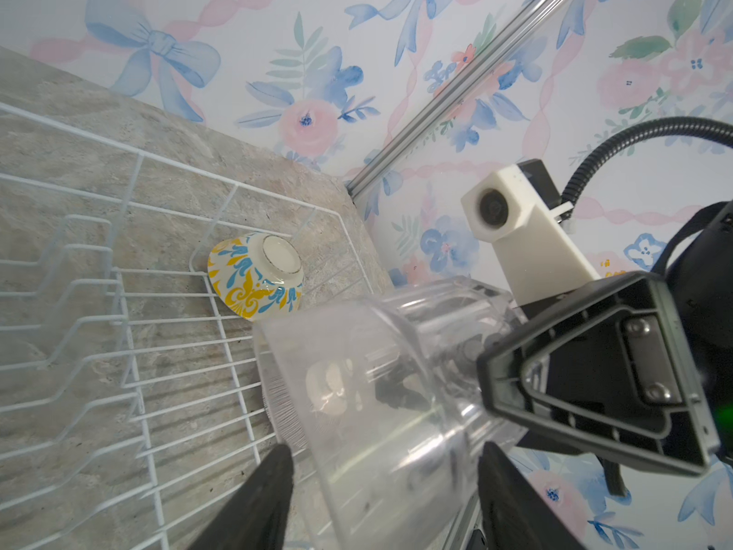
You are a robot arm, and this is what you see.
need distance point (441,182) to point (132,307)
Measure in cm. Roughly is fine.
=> Around 66 centimetres.
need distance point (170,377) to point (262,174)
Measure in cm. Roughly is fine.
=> Around 38 centimetres.
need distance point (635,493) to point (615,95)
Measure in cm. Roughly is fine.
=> Around 71 centimetres.
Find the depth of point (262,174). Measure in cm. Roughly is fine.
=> About 57 centimetres.
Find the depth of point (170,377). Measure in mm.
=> The depth is 281 millimetres.
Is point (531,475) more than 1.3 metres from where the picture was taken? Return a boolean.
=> false
